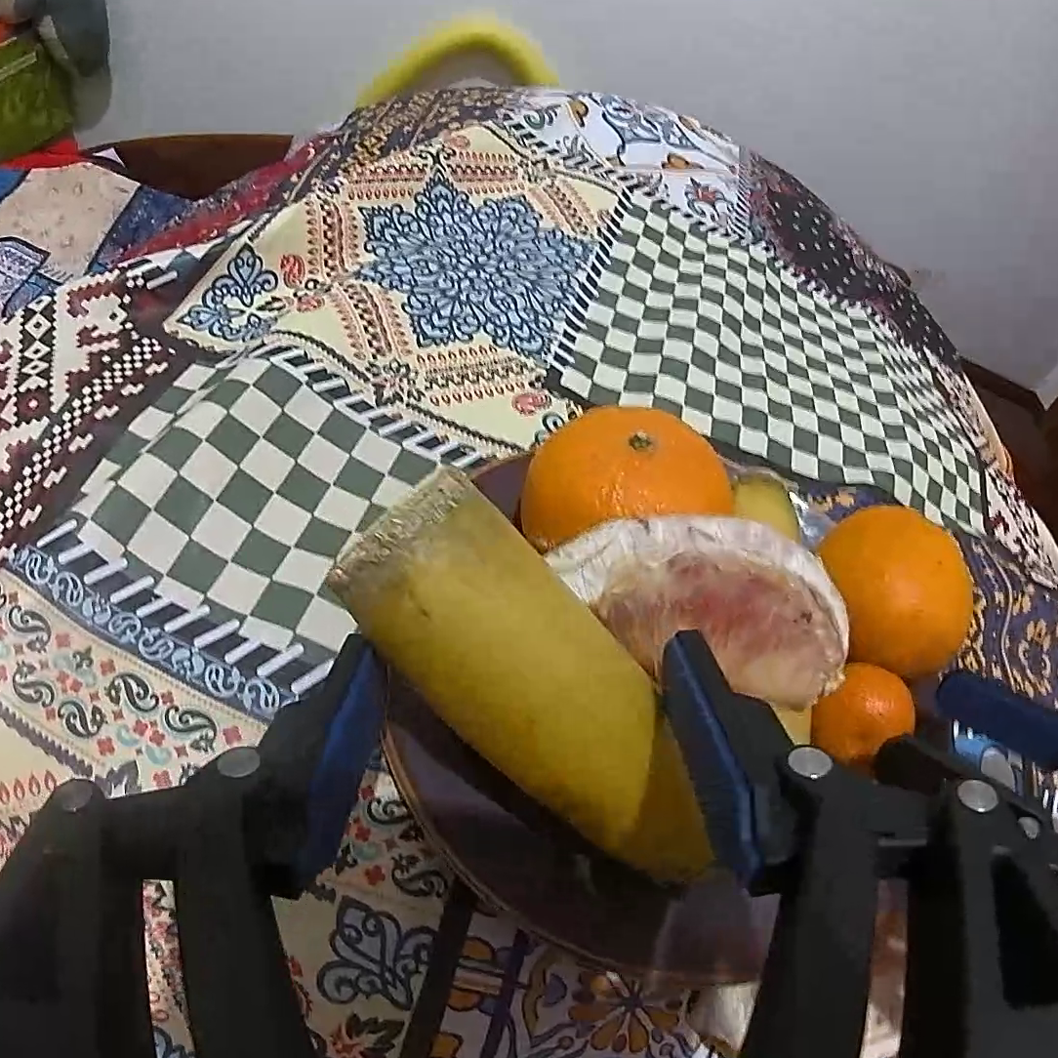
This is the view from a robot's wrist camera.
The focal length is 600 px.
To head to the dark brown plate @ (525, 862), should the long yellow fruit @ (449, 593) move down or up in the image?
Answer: down
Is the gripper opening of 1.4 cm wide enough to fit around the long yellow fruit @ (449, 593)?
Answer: no
